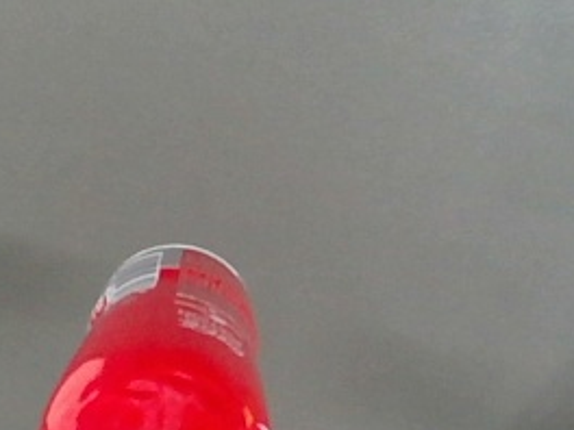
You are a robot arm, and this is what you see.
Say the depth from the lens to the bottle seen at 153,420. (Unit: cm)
16.3 cm

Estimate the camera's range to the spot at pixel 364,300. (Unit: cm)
53.1 cm

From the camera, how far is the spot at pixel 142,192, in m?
0.505 m

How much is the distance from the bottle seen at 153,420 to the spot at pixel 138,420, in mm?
3 mm

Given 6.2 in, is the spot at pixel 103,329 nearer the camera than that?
No

